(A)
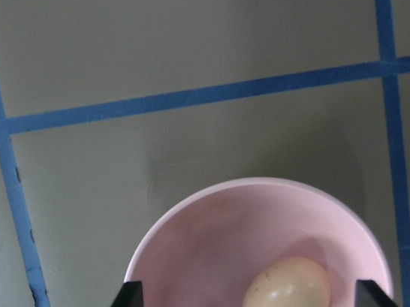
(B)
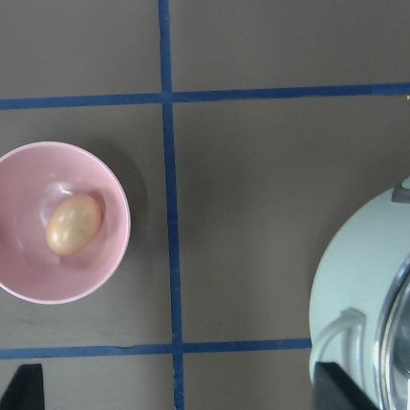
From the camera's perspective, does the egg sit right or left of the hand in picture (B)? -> left
